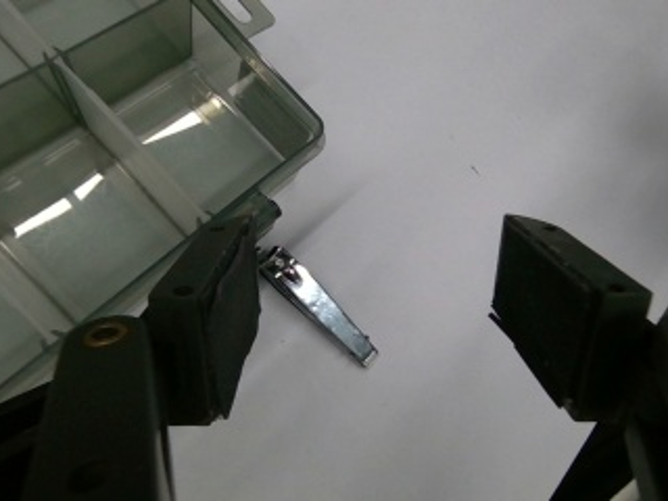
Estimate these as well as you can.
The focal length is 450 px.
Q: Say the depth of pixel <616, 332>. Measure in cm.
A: 7.4 cm.
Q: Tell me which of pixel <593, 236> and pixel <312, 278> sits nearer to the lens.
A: Pixel <312, 278>.
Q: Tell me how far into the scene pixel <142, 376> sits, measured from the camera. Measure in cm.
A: 6.3 cm.
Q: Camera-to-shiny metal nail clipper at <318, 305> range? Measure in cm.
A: 17.1 cm.
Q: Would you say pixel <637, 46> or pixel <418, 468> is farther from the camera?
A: Pixel <637, 46>.
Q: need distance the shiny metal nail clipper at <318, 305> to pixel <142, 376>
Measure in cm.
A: 11.0 cm.
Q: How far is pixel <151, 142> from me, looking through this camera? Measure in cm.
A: 17.1 cm.
